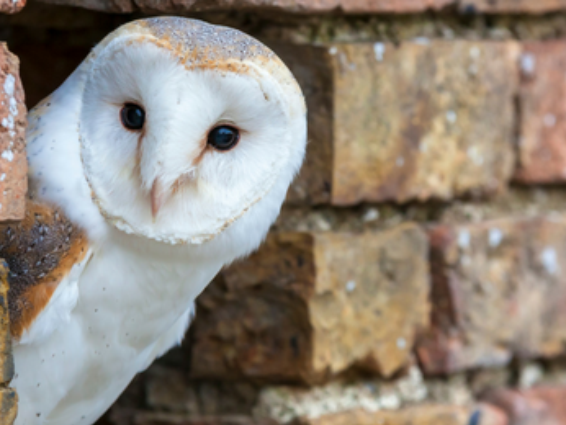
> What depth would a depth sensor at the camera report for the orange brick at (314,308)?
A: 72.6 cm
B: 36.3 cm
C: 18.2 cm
A: 72.6 cm
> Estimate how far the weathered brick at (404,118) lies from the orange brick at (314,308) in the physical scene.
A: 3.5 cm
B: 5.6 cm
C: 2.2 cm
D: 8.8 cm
D: 8.8 cm
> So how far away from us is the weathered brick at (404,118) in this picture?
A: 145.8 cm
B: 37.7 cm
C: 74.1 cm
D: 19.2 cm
C: 74.1 cm
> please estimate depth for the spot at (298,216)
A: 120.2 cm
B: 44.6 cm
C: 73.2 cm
C: 73.2 cm
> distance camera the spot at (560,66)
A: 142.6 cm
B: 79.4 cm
B: 79.4 cm
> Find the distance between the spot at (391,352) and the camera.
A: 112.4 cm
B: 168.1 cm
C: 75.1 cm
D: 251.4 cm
C: 75.1 cm
